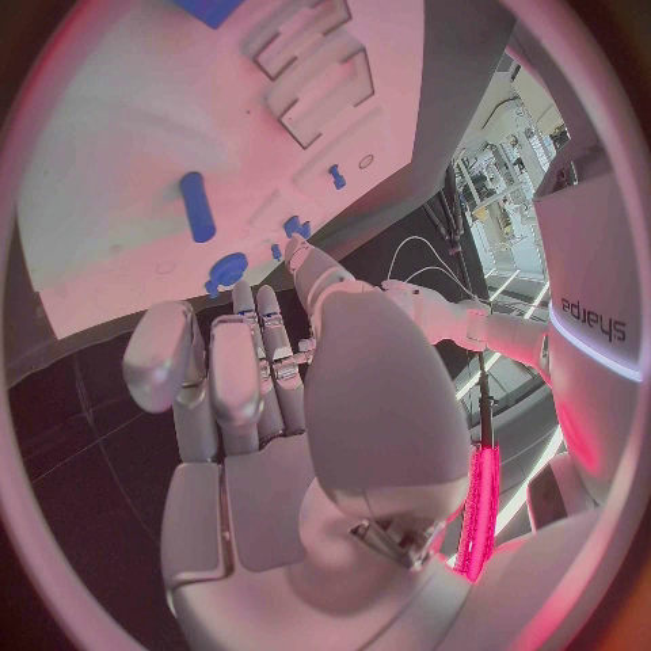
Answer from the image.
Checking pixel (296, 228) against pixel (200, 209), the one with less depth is pixel (200, 209).
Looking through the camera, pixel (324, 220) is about 31.2 centimeters away.
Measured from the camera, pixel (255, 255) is 29.4 centimeters away.
